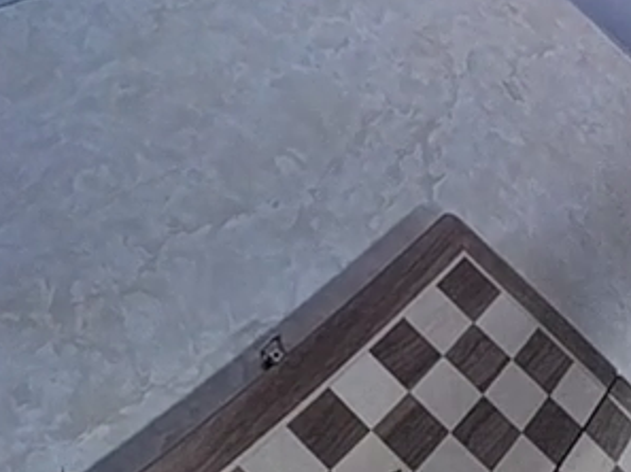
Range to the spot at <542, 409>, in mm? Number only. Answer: 393
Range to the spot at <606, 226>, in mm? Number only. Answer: 526
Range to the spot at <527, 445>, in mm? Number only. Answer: 379
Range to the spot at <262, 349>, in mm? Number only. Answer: 375
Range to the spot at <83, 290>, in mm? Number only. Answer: 375
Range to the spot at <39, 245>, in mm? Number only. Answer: 379
